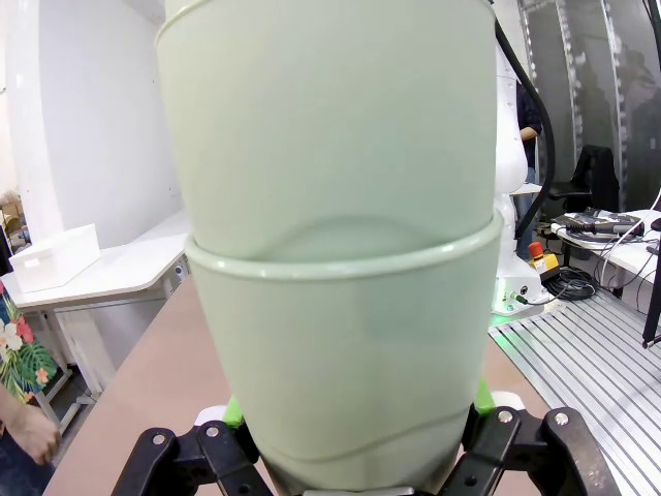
Depth estimate for the point at 254,319, please. In cm, please. Answer in a sentence.
Answer:
The depth of the point at 254,319 is 7.3 cm.
Between the point at 38,106 and the point at 249,154, what's closest to the camera? Answer in a sentence.
Answer:
Between the point at 38,106 and the point at 249,154, the one that comes first in depth is the point at 249,154.
I want to know how far the point at 149,82 is from the camera. In cm, please. Answer in a sentence.
Answer:
The point at 149,82 appears at a camera distance of 274.7 cm.
